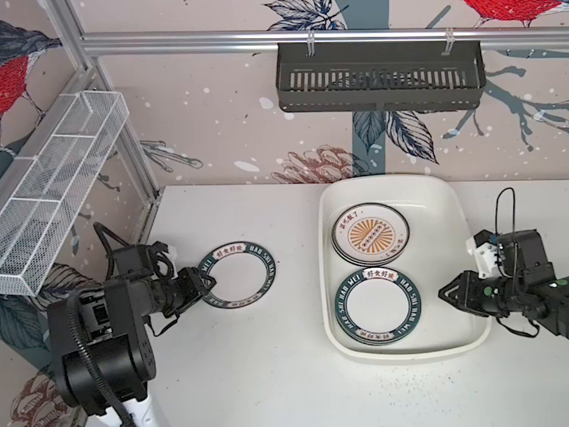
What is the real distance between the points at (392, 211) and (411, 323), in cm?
31.1
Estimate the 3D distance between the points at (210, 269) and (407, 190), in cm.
49.6
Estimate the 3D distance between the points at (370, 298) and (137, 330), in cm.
53.4
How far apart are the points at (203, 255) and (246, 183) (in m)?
0.27
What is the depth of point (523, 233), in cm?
72.8
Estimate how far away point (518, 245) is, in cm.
69.7
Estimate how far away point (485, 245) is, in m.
0.82
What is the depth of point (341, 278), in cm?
103.5
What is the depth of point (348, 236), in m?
1.11
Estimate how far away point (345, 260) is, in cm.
106.7
